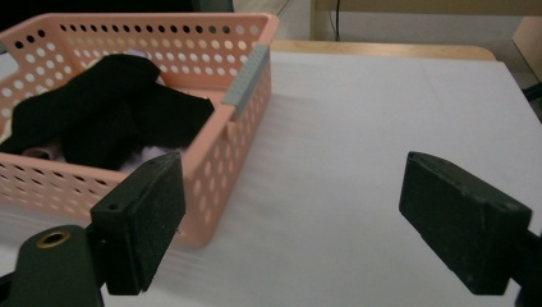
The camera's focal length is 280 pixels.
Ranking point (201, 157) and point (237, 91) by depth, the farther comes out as point (237, 91).
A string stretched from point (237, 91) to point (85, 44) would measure 0.274 m.
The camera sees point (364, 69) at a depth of 0.334 m.
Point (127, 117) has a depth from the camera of 0.244 m.
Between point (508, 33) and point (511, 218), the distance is 2.240 m.
